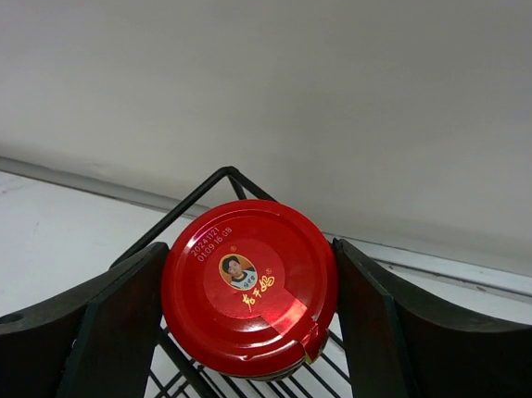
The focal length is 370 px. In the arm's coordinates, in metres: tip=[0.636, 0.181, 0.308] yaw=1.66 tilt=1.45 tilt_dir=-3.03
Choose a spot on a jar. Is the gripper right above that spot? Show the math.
Jar: pixel (248, 287)
Spot straight below the gripper: (251, 248)
Gap right in the image ≈ 0.001 m
Gap up in the image ≈ -0.021 m
Image right, in the arm's axes = (cos(yaw), sin(yaw)) = (cos(1.66), sin(1.66)) = (-0.089, 0.996)
Image up, in the arm's axes = (-sin(yaw), cos(yaw)) = (-0.996, -0.089)
Move = gap right × image right + gap up × image up = 0.001 × (-0.089, 0.996) + (-0.021) × (-0.996, -0.089) = (0.021, 0.003) m
New position = tip + move = (0.636, 0.181) + (0.021, 0.003) = (0.657, 0.184) m
Length of the move = √(0.021² + 0.003²) = 0.021 m
Lined up (within 0.02 m)? 0.021 ≥ 0.02, so no
